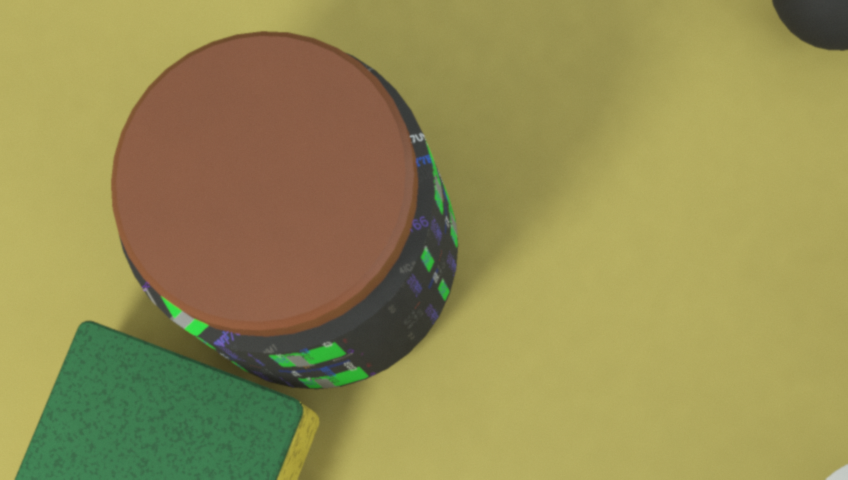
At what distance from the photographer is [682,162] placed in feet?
2.057

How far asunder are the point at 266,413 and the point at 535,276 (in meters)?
0.099

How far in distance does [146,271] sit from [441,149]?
0.140 metres

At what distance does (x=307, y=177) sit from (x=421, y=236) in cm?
3.7

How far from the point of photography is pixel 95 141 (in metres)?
0.648

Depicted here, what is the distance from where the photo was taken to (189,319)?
0.541 m

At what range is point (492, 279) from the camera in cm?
62.6

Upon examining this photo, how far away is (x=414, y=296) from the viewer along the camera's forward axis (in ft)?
1.854

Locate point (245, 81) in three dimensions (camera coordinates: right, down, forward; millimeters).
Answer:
(-48, -43, 535)

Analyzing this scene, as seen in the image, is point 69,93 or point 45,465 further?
point 69,93

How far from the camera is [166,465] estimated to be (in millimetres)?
586

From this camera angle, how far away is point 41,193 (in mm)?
647

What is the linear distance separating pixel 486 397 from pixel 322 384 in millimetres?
52

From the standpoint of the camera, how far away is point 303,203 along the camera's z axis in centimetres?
52.7

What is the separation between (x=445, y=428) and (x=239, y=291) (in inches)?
4.66

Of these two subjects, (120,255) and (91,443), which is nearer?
(91,443)

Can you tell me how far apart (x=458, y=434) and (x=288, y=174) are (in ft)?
0.417

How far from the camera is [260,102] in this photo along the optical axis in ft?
1.750

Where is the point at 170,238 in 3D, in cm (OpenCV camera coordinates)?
(-6.8, 0.0, 52.9)

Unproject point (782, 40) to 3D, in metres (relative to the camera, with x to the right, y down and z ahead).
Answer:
(0.115, -0.064, 0.631)

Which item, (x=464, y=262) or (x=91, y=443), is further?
(x=464, y=262)
